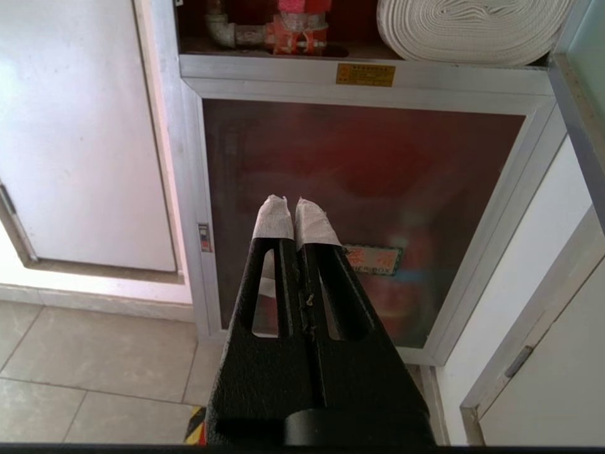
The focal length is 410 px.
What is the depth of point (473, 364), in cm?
95.6
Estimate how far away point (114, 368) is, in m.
1.32
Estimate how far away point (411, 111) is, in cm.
70.3
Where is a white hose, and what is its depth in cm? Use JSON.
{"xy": [478, 32], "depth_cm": 64.3}
